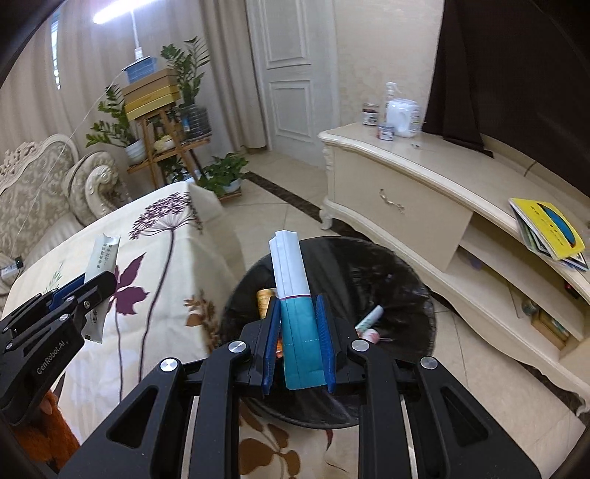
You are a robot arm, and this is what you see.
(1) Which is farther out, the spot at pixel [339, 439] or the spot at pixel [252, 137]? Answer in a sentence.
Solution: Ranking the spot at pixel [339, 439] and the spot at pixel [252, 137] by depth, the farther comes out as the spot at pixel [252, 137].
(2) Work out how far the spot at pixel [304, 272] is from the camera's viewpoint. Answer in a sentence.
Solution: From the lens, the spot at pixel [304, 272] is about 0.133 m away.
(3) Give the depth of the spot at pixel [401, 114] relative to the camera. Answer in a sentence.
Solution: The camera depth at the spot at pixel [401, 114] is 0.706 m.
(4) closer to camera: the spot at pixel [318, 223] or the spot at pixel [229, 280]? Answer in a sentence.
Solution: In this photo, of the spot at pixel [318, 223] and the spot at pixel [229, 280], the one closer to the camera is the spot at pixel [229, 280].
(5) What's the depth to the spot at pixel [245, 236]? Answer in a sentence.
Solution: The camera depth at the spot at pixel [245, 236] is 1.233 m.
